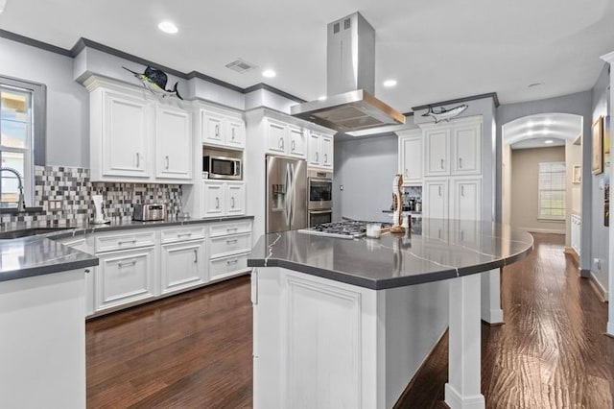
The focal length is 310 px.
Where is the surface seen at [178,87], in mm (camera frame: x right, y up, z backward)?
(-1560, 1420, -3787)

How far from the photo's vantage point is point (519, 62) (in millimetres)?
3426

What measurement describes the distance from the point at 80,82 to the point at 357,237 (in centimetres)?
325

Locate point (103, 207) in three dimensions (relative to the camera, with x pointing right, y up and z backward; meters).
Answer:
(-2.22, -0.04, -3.38)

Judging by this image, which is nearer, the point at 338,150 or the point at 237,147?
the point at 237,147

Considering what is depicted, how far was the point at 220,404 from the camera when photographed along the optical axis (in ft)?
5.60

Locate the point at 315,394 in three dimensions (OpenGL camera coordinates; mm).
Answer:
(35, -808, -1325)

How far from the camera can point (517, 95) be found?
14.7 ft

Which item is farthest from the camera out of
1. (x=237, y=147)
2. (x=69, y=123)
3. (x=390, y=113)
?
(x=237, y=147)

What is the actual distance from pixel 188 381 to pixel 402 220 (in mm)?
1827

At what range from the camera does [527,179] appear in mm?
9773

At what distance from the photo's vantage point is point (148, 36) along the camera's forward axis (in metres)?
2.88

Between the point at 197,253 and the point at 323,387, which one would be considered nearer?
the point at 323,387

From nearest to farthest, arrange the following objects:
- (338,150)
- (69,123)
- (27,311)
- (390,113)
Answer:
(27,311) → (390,113) → (69,123) → (338,150)

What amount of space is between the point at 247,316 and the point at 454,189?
3576 mm

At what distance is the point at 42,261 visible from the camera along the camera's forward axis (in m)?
1.25

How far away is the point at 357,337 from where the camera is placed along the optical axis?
1.18 m

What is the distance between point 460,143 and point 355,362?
4.34 meters

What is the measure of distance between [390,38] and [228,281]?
3359 millimetres

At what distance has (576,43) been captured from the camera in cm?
302

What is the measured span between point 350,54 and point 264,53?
115cm

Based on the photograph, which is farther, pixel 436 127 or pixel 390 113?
pixel 436 127

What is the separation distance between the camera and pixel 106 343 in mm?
2412
